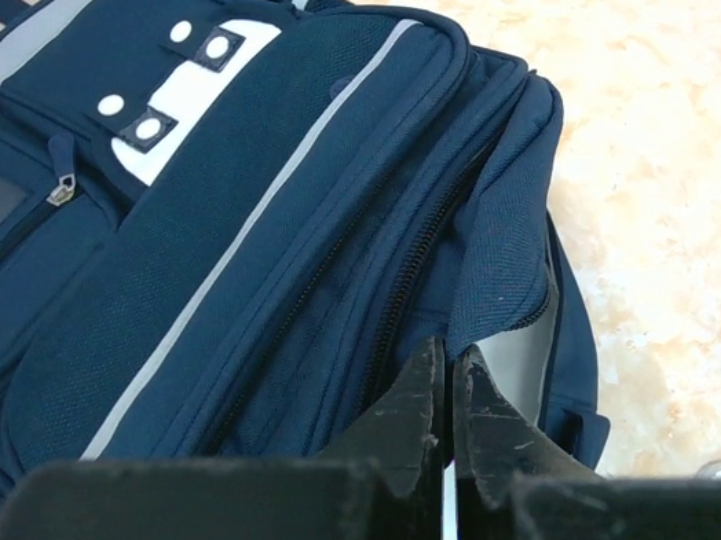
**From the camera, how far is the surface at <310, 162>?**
236 mm

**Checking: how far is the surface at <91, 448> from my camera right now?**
235 mm

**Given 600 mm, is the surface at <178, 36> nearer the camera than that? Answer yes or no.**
yes

